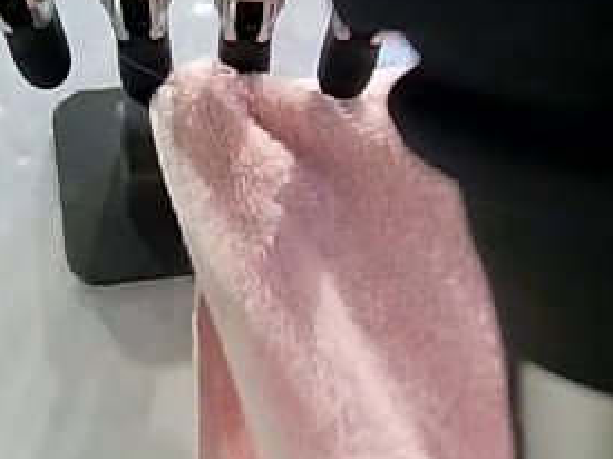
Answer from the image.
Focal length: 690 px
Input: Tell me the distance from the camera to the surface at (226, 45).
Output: Approximately 183 mm.
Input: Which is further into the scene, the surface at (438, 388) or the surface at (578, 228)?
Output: The surface at (438, 388) is more distant.
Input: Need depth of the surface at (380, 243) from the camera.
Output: Approximately 218 mm.
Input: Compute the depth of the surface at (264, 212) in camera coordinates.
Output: The surface at (264, 212) sits about 206 mm away.
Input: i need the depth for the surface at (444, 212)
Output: About 221 mm.
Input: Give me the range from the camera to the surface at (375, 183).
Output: 218 mm from the camera.
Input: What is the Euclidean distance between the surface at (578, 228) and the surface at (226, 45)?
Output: I get 143 mm.
